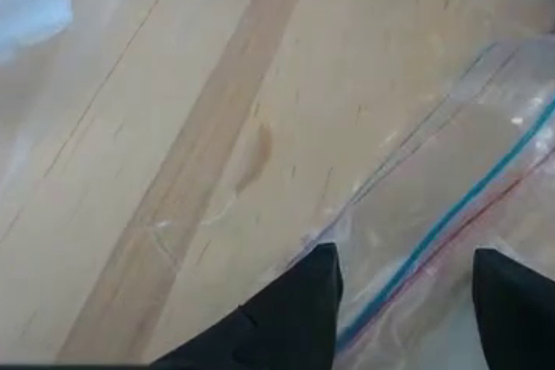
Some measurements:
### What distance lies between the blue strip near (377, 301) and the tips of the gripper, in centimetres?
0.8 cm

